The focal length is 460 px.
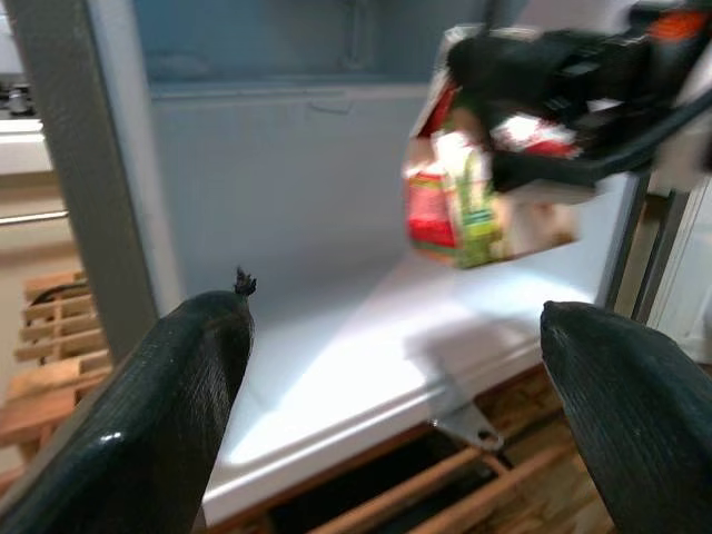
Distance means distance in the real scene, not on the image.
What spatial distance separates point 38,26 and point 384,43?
467mm

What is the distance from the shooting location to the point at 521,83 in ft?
0.581

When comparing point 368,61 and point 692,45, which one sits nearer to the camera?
point 692,45

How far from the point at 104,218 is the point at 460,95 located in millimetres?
166

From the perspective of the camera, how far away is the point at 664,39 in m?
0.169

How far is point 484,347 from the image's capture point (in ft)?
1.176

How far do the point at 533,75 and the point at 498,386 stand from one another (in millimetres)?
246

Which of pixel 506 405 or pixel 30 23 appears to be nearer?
pixel 30 23

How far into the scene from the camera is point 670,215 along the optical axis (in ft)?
1.122

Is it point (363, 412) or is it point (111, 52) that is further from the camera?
point (363, 412)

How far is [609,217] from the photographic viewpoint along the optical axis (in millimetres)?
380

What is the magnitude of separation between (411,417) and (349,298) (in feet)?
0.459

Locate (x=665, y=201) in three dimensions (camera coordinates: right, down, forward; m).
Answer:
(0.235, -0.051, 0.342)

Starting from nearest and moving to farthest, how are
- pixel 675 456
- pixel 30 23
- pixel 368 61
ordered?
pixel 675 456
pixel 30 23
pixel 368 61

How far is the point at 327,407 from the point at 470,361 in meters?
0.118

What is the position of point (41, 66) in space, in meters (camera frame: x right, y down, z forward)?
(-0.105, -0.067, 0.148)

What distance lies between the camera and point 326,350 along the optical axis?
350 millimetres

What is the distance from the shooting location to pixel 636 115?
0.578 feet

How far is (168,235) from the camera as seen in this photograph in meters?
0.181

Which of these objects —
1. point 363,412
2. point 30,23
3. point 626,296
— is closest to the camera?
point 30,23

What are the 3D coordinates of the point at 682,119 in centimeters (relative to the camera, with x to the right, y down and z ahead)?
(12.1, -5.6, 16.7)

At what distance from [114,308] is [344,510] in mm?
191

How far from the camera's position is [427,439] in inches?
13.23
